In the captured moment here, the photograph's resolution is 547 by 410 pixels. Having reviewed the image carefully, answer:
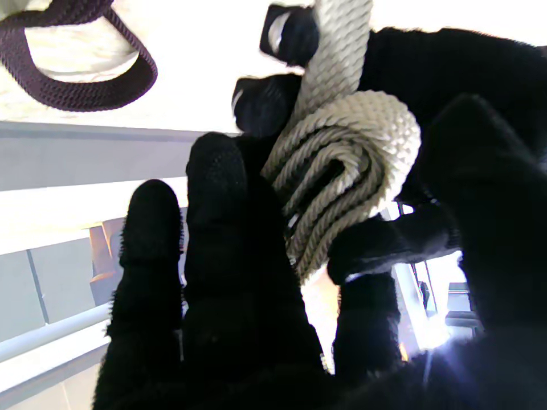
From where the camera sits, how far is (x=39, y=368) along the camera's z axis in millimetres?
321

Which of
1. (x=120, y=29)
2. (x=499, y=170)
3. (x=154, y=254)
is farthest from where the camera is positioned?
(x=120, y=29)

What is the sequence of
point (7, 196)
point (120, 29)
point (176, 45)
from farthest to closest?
point (7, 196)
point (176, 45)
point (120, 29)

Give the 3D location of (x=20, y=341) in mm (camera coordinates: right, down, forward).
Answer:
(-258, 139, 317)

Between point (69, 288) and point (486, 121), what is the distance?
0.42 metres

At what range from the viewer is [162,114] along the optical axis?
1.464 feet

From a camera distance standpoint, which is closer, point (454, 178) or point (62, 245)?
point (454, 178)

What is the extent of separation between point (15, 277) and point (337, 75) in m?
0.39

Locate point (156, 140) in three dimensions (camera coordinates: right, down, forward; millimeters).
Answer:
(-192, -105, 513)

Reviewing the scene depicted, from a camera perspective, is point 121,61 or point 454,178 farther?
point 121,61

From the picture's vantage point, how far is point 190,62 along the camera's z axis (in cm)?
31.5

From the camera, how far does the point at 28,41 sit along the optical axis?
0.749ft

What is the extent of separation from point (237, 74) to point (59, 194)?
0.863 ft

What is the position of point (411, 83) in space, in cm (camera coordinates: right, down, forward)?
(6.0, -5.3, 13.5)

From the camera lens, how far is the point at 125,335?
9.6 centimetres

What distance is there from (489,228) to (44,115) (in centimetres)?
45.6

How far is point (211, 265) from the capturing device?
0.283 ft

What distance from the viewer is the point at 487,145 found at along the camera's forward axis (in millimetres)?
68

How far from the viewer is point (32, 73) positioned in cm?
23.9

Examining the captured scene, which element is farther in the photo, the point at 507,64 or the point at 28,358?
the point at 28,358

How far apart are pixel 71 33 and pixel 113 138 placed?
0.799 feet

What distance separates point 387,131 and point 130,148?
461 millimetres

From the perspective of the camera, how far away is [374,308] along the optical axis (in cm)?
12.1
